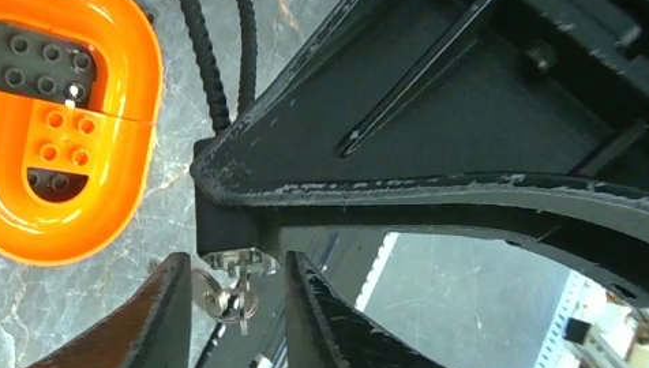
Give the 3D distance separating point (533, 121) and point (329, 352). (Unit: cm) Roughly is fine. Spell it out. eight centimetres
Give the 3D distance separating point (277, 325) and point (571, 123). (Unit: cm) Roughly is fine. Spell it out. thirty-three centimetres
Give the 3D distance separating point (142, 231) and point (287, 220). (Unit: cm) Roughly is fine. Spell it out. twenty centimetres
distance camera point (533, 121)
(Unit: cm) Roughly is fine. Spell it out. thirteen centimetres
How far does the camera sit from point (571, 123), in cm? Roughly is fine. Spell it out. thirteen centimetres
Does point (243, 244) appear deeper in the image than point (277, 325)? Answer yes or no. no
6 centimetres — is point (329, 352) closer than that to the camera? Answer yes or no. no
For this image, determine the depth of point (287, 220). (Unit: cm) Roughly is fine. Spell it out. seventeen centimetres
